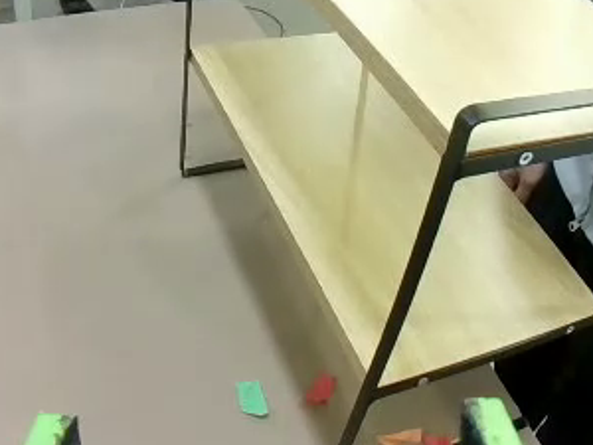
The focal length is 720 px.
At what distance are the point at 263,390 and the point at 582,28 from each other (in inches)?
15.12

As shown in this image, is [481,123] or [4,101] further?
[4,101]

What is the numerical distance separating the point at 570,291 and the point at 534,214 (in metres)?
0.426

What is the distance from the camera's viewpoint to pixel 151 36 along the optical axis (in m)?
0.984

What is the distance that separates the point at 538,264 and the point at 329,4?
0.854 feet

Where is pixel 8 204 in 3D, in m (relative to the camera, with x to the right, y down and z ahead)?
(-0.304, -0.018, 0.713)

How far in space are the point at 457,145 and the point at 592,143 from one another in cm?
8.9

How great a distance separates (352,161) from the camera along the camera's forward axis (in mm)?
582

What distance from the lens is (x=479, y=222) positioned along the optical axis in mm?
549

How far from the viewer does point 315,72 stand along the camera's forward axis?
0.669 m

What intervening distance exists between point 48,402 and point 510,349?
0.369 m

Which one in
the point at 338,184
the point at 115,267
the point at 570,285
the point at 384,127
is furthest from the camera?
the point at 115,267

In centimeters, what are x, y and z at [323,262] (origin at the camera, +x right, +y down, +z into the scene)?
(1.9, 2.7, 49.7)

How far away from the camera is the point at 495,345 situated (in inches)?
18.11

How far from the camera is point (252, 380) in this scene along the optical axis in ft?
1.983

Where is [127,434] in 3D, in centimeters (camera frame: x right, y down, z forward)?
(-13.5, 17.3, 55.2)

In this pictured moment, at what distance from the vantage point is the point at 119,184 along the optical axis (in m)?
0.758

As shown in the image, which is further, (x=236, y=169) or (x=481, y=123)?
(x=236, y=169)

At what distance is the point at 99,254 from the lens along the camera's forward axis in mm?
684

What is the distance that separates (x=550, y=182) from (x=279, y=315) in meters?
0.428

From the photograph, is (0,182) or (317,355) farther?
(0,182)

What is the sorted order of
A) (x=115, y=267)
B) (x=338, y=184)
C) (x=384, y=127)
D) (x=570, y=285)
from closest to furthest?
(x=570, y=285) → (x=338, y=184) → (x=384, y=127) → (x=115, y=267)

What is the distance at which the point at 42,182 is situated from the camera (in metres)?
0.745
